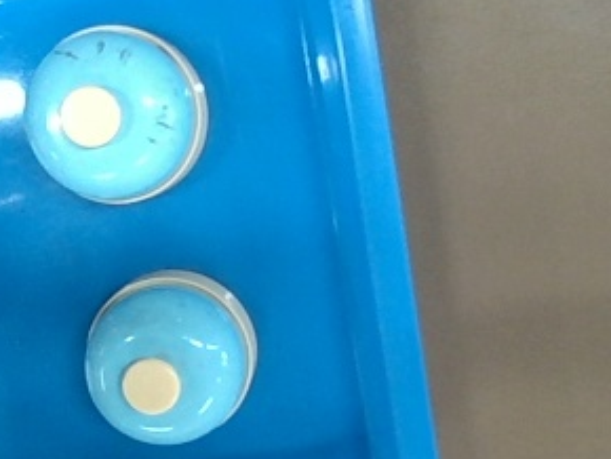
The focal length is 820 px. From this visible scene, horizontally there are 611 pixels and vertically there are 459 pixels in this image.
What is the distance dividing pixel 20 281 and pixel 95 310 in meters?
0.032

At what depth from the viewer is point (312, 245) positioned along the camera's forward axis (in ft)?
1.023

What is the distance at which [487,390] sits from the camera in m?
0.318

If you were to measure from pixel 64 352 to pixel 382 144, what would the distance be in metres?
0.152

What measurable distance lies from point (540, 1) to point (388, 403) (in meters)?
0.156

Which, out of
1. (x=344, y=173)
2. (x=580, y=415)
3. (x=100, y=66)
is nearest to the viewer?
(x=100, y=66)

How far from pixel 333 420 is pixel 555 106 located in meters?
0.147

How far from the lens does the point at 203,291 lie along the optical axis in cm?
30.0

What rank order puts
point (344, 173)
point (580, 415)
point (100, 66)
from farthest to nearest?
1. point (580, 415)
2. point (344, 173)
3. point (100, 66)

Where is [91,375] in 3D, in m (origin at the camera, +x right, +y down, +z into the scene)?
(-0.076, 0.052, 0.292)

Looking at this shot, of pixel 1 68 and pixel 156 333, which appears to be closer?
pixel 156 333

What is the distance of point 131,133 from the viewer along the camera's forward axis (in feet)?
0.889

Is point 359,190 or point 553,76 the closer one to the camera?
point 359,190

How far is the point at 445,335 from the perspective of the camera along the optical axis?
31.6 centimetres

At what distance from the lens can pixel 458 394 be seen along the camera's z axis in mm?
319

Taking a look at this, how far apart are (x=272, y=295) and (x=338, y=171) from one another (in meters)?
0.056

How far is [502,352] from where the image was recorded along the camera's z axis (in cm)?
31.6

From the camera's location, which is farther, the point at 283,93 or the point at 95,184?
the point at 283,93

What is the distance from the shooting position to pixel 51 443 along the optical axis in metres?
0.329

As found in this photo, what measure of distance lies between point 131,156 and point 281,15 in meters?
0.077

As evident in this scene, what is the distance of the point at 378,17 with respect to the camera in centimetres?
30.0

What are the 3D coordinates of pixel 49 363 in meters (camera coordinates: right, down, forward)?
(-0.102, 0.053, 0.325)

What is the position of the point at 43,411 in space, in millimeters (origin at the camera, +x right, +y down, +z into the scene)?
(-106, 73, 328)
